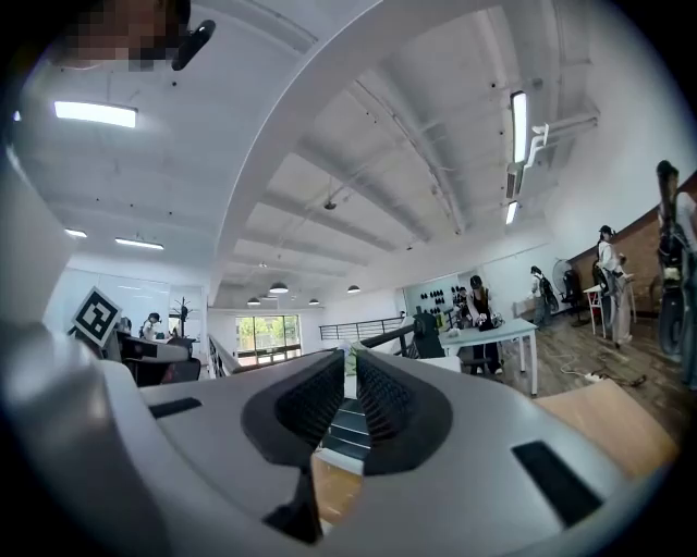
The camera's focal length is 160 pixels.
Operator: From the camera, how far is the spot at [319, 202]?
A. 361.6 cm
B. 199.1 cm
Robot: A
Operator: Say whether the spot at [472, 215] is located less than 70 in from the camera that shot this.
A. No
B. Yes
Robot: A
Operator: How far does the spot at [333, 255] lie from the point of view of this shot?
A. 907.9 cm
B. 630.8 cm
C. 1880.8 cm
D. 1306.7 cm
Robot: B
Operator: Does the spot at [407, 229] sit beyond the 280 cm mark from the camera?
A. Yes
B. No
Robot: A
